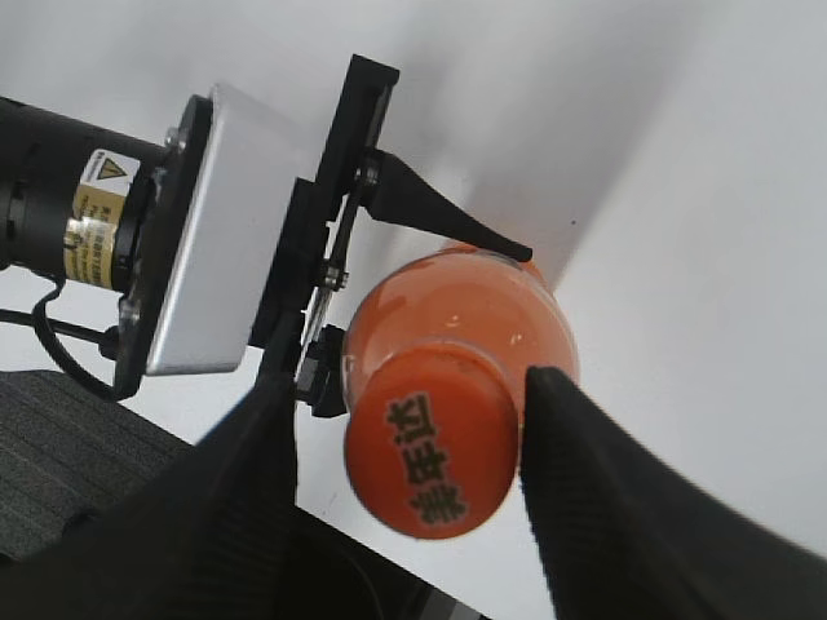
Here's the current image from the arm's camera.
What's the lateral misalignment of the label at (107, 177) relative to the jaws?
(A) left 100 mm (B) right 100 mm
A
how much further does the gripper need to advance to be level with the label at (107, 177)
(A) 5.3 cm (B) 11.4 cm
B
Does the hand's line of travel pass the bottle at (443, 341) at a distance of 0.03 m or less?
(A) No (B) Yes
B
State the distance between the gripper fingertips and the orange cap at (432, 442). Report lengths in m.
0.015 m
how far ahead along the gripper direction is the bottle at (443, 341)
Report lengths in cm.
0.7 cm
